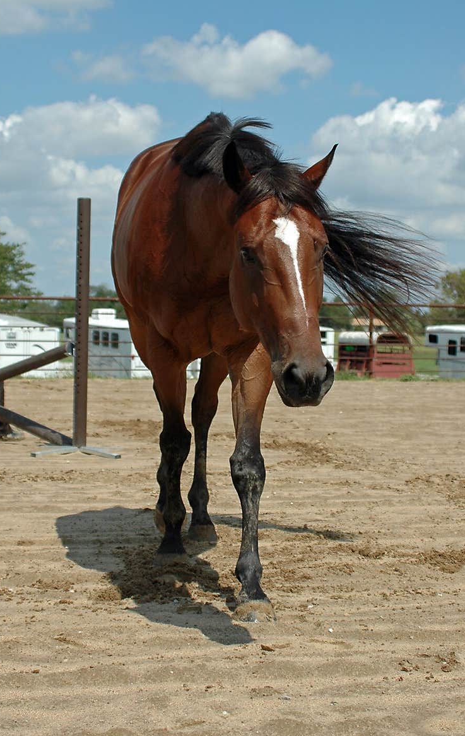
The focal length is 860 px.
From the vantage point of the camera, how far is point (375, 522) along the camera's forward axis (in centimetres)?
589

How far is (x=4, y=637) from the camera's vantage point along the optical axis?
142 inches

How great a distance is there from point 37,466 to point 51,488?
3.24 ft

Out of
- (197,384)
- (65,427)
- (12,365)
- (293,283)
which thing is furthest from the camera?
(65,427)

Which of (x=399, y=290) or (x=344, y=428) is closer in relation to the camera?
(x=399, y=290)

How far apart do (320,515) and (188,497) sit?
3.60ft

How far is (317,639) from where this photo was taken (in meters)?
3.66

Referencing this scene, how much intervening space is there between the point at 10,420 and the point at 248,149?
5388 millimetres

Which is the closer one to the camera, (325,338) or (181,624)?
(181,624)

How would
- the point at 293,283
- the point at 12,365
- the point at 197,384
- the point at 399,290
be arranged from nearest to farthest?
the point at 293,283 < the point at 399,290 < the point at 197,384 < the point at 12,365

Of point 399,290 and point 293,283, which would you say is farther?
point 399,290

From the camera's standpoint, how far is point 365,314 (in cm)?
483

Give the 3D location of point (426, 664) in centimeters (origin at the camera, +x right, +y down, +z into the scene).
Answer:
(77, 117, 342)

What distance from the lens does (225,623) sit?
3.83 m

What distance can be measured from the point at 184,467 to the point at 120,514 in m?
1.76

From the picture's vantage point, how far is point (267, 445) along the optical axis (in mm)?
9212

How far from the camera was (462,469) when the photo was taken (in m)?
7.97

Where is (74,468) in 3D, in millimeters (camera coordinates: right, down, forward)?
(-1410, 889, 7634)

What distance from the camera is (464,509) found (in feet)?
20.6

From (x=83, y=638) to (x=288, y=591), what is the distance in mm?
1156

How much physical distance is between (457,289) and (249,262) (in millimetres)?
1760

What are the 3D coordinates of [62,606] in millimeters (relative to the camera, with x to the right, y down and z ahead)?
(-796, 1119, 4036)

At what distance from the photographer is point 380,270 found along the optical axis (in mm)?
4629
